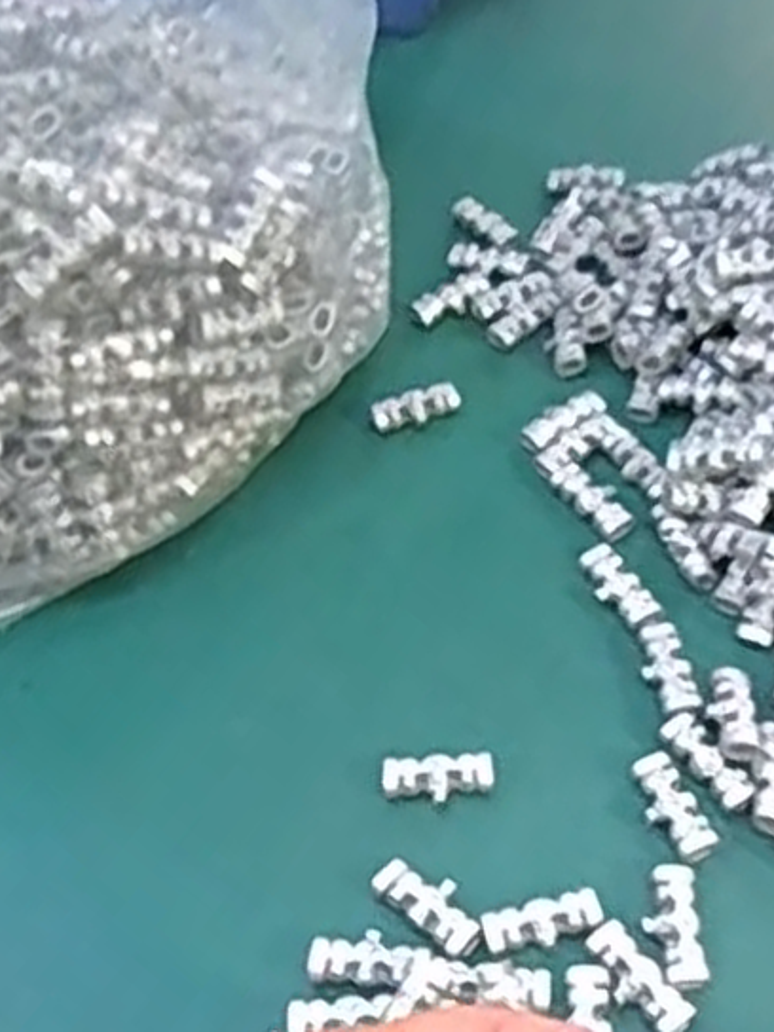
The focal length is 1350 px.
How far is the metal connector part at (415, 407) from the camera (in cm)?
45.9
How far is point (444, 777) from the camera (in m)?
0.362
